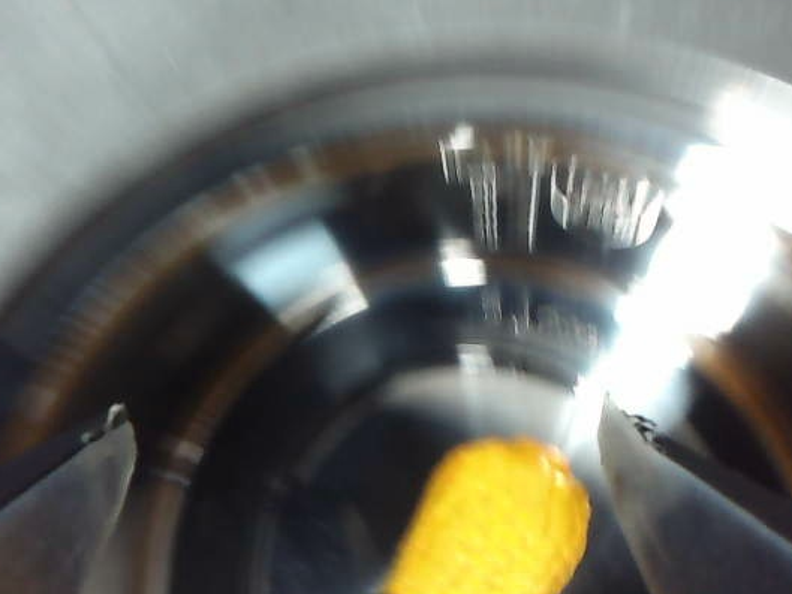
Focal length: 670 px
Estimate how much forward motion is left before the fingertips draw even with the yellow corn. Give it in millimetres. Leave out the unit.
14
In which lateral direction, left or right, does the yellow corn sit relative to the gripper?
right
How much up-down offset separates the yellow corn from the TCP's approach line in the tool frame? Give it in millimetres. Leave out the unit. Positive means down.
+42
